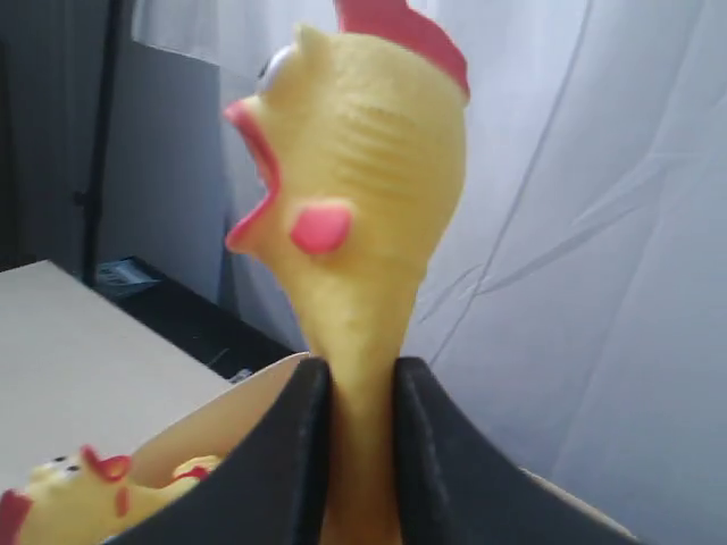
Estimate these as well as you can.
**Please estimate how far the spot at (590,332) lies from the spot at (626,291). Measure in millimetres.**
59 mm

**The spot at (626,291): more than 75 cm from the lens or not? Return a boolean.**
false

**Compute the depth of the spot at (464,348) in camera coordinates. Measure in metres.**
0.672 m

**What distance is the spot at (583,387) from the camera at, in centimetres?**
59.8 cm

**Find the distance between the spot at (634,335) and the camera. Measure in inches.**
21.8 in

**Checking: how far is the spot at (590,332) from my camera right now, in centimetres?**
57.7 cm

